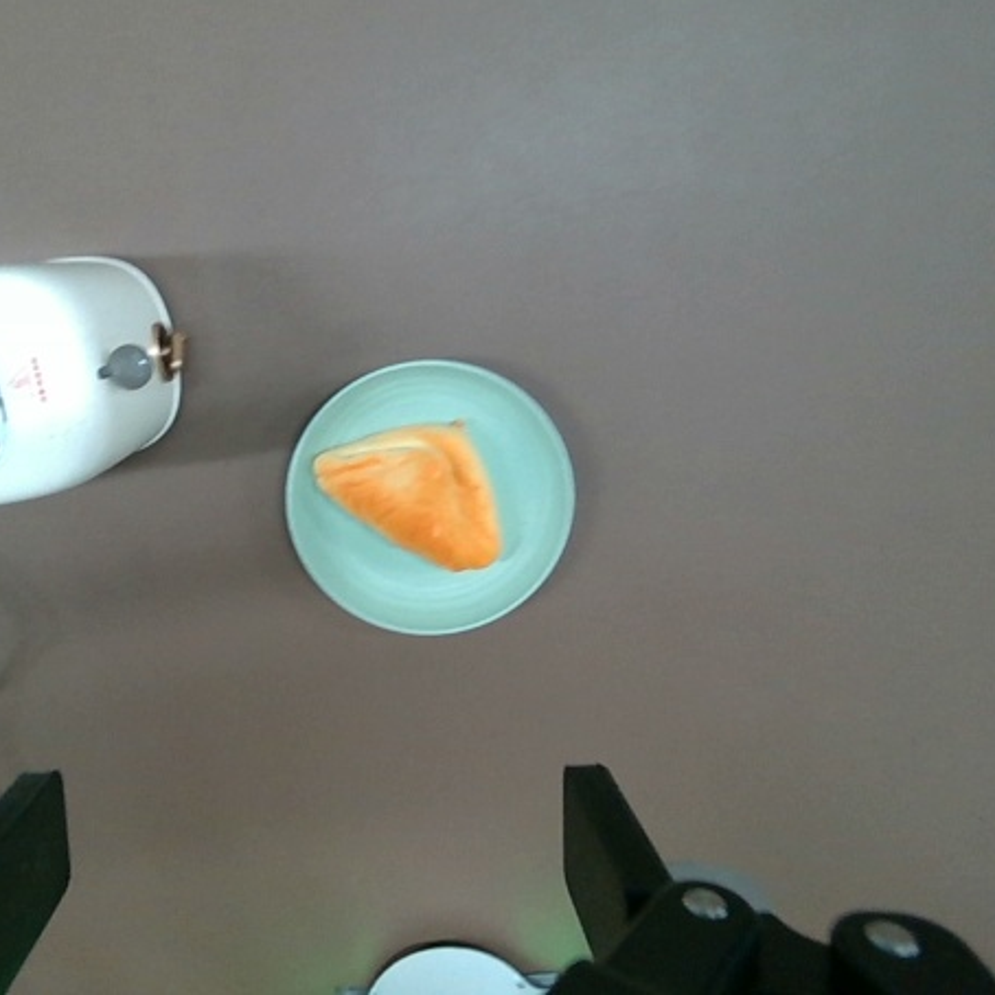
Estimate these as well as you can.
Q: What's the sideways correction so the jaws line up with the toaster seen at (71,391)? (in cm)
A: 15.1 cm to the left to line up with the toaster seen at (71,391).
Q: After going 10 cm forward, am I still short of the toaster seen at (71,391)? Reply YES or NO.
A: YES.
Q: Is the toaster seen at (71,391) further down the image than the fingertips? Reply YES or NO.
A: NO.
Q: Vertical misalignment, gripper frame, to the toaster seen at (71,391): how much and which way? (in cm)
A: 5.8 cm up.
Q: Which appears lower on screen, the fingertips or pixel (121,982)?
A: Pixel (121,982) is lower in the image.
